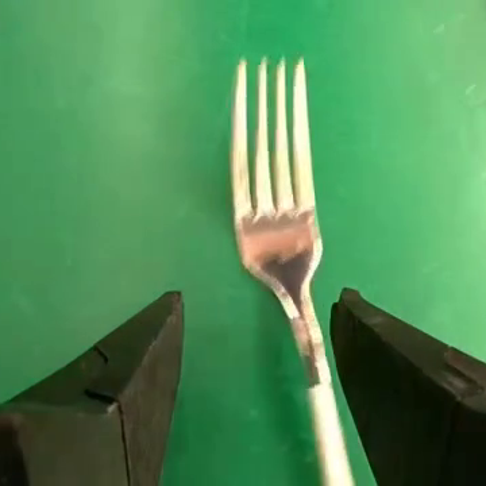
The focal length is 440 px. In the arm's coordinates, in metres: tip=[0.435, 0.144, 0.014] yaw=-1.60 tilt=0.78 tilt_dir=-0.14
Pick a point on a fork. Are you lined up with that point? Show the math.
Fork: pixel (278, 231)
Going straight down, the gripper lands at: (258, 326)
Offset right in the image: about 0.007 m
Offset up in the image: about 0.029 m
Image right, in the arm's axes = (cos(yaw), sin(yaw)) = (cos(-1.60), sin(-1.60)) = (-0.029, -1.000)
Image up, in the arm's axes = (-sin(yaw), cos(yaw)) = (1.000, -0.029)
Move = offset right * image right + offset up * image up = 0.007 * (-0.029, -1.000) + 0.029 * (1.000, -0.029) = (0.029, -0.008) m
Goal = tip + move = (0.435, 0.144) + (0.029, -0.008) = (0.464, 0.136) m
Distance to move = sqrt(0.029^2 + (-0.008)^2) = 0.030 m
Lined up (within 0.02 m)? 0.030 >= 0.02, so no
